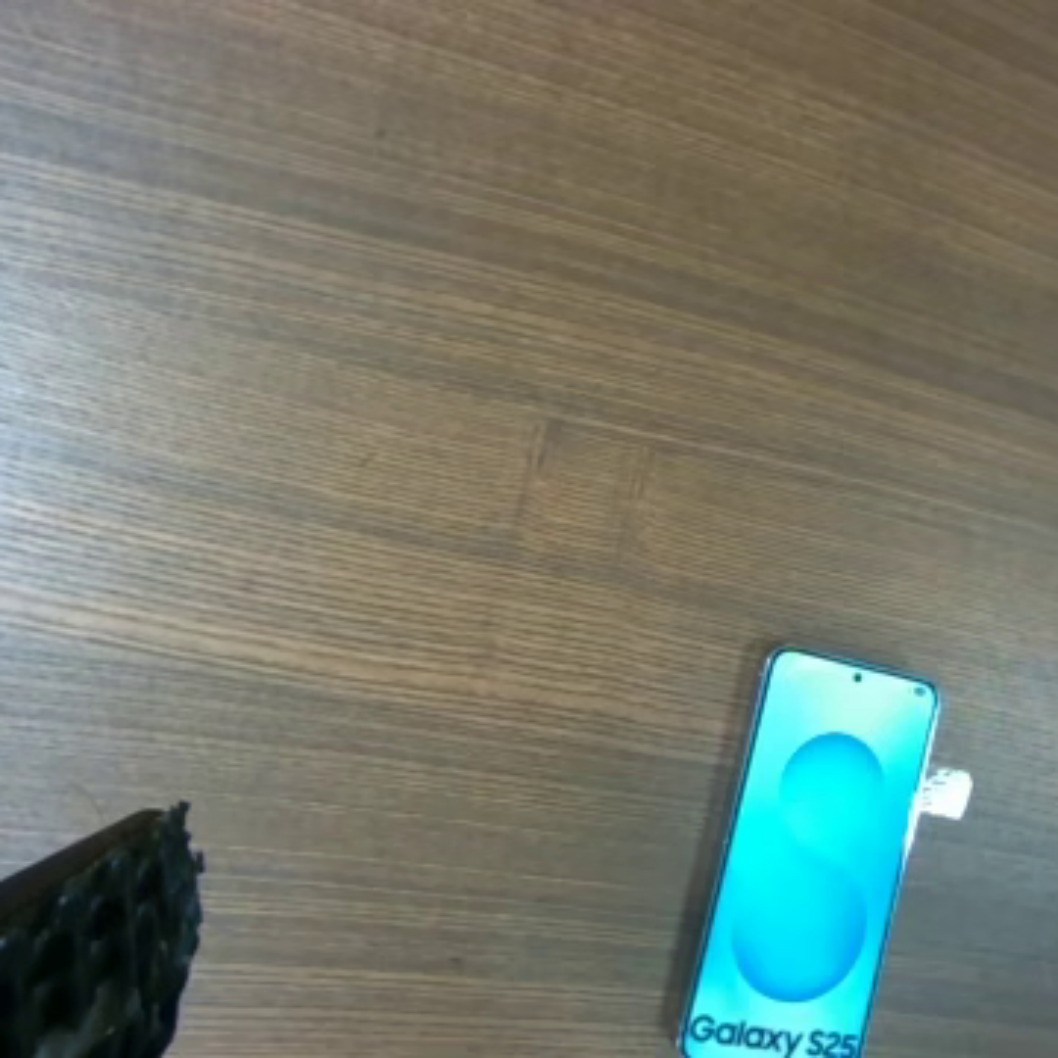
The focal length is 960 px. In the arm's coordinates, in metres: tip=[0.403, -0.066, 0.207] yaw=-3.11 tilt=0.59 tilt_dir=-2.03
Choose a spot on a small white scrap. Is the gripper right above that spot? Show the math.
Small white scrap: pixel (944, 792)
Spot straight below the gripper: (449, 671)
Error right in the picture ≈ 0.186 m
Error up in the picture ≈ -0.050 m
Picture right, in the arm's axes = (cos(yaw), sin(yaw)) = (cos(-3.11), sin(-3.11)) = (-1.000, -0.032)
Picture up, in the arm's axes = (-sin(yaw), cos(yaw)) = (0.032, -1.000)
Move = error right × picture right + error up × picture up = 0.186 × (-1.000, -0.032) + (-0.050) × (0.032, -1.000) = (-0.188, 0.044) m
Target = tip + move = (0.403, -0.066) + (-0.188, 0.044) = (0.215, -0.022) m
Distance to move = √((-0.188)² + 0.044²) = 0.193 m
Lined up (within 0.02 m)? 0.193 ≥ 0.02, so no
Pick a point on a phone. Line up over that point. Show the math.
Phone: pixel (821, 827)
Spot straight below the gripper: (449, 671)
Error right in the picture ≈ 0.129 m
Error up in the picture ≈ -0.057 m
Picture right, in the arm's axes = (cos(yaw), sin(yaw)) = (cos(-3.11), sin(-3.11)) = (-1.000, -0.032)
Picture up, in the arm's axes = (-sin(yaw), cos(yaw)) = (0.032, -1.000)
Move = error right × picture right + error up × picture up = 0.129 × (-1.000, -0.032) + (-0.057) × (0.032, -1.000) = (-0.131, 0.053) m
Target = tip + move = (0.403, -0.066) + (-0.131, 0.053) = (0.272, -0.013) m
Distance to move = √((-0.131)² + 0.053²) = 0.141 m
Lined up before the move (within 0.02 m)? 0.141 ≥ 0.02, so no
